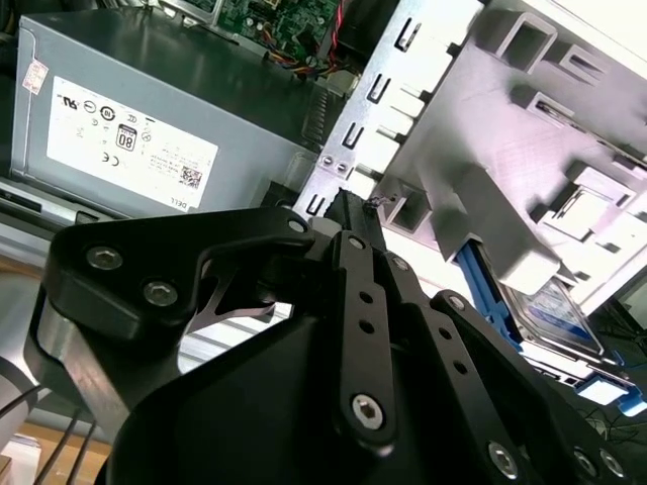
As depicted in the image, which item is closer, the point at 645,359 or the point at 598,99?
the point at 598,99

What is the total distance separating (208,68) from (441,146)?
0.207 metres

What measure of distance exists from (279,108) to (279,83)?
0.180 feet

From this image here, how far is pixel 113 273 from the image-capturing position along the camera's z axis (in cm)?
7.2

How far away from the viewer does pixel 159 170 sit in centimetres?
20.0

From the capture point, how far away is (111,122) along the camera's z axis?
18.8 centimetres

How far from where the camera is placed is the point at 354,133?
171 millimetres

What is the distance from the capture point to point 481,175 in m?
0.340

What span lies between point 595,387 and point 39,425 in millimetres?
980

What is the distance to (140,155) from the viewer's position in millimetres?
196

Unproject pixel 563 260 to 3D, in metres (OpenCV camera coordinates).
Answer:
(0.247, 0.021, 0.406)

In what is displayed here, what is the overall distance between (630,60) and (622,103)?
3.3 centimetres

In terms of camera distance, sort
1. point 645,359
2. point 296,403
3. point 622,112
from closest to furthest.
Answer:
1. point 296,403
2. point 622,112
3. point 645,359

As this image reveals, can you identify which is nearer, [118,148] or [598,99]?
[118,148]

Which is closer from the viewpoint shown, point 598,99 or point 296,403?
point 296,403

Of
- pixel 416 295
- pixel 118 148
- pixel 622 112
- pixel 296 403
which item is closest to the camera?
pixel 296 403

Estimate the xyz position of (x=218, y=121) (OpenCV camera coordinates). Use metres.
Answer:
(-0.048, -0.055, 0.186)

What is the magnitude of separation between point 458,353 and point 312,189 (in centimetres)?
11.5

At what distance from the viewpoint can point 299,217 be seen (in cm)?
11.9

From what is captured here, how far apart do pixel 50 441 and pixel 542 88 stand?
103.6 cm

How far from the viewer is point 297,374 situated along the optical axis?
0.074 metres

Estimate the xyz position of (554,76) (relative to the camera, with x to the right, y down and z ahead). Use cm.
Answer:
(18.2, -12.8, 30.9)

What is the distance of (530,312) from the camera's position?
287 millimetres
